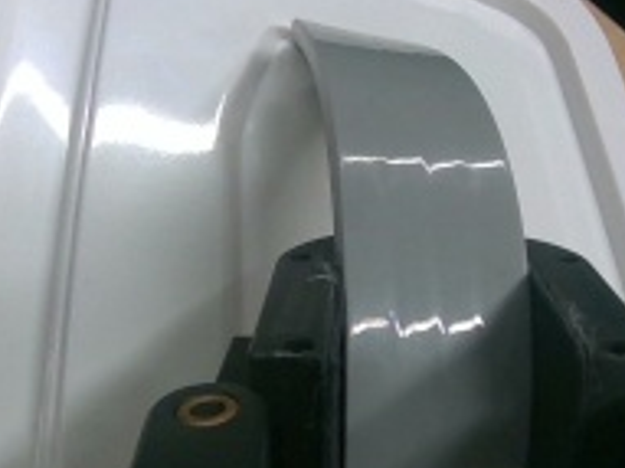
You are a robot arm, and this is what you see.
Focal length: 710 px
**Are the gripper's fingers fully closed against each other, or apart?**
The gripper's fingers are apart, not fully closed.

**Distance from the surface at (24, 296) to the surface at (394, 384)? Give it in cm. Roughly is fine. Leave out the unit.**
6

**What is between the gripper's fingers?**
A shiny grey curved band

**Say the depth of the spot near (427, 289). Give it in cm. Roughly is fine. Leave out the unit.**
9

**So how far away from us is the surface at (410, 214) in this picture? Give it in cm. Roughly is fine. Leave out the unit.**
9

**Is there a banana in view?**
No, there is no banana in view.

